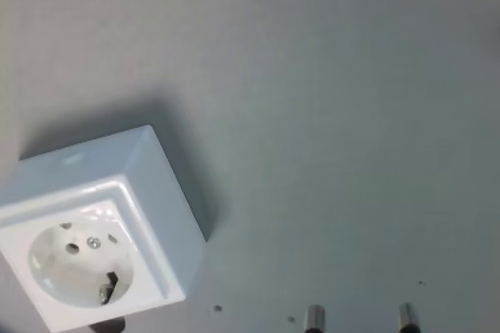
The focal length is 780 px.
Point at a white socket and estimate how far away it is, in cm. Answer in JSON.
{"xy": [92, 223], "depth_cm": 30.0}
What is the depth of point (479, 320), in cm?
38.3
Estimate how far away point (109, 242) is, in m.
0.32
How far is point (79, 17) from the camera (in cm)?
31.2
